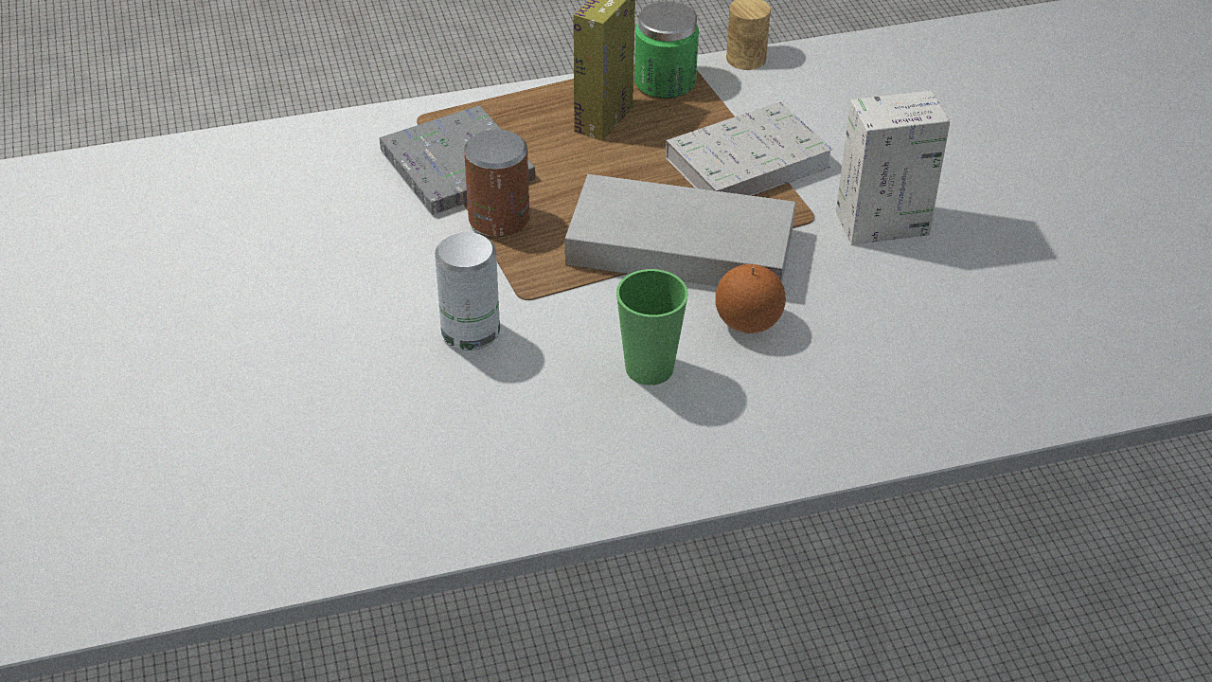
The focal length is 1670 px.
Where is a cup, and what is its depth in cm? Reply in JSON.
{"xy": [647, 332], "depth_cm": 175.0}
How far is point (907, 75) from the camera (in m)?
2.251
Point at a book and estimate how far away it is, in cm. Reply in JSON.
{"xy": [749, 152], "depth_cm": 207.2}
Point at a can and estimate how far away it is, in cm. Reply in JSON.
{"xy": [497, 183], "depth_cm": 193.3}
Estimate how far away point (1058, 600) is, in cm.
238.4
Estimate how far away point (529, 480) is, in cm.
171.4
